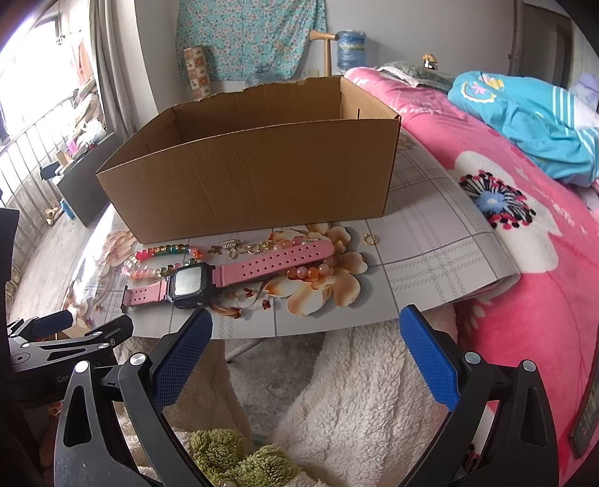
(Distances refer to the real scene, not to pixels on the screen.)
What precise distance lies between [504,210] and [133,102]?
7.178 ft

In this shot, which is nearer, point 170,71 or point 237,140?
point 237,140

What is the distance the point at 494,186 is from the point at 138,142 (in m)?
0.481

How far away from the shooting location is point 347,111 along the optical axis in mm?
324

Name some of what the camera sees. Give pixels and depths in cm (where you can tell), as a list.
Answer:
- blue garment (528, 122)
- pink bed (528, 232)
- gold charm chain (244, 248)
- small gold ring (370, 239)
- coloured bead bracelet (161, 258)
- open cardboard box (255, 182): 19.8 cm

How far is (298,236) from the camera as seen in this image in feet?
0.763

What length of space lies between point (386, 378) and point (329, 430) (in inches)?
2.83

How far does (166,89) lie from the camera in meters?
1.385

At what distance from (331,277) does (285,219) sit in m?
0.078

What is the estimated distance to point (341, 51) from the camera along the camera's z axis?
140.7cm

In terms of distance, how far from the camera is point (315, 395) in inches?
7.67

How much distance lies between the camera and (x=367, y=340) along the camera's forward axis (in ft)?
0.632

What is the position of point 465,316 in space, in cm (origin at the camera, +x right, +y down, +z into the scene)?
(19.3, 8.5, 21.1)

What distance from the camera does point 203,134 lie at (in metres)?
0.390

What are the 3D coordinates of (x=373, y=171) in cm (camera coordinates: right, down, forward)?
(6.6, -6.5, 19.4)

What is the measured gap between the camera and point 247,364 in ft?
1.948

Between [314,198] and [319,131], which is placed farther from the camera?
[314,198]

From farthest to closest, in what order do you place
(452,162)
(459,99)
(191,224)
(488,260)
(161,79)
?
(161,79), (459,99), (452,162), (191,224), (488,260)
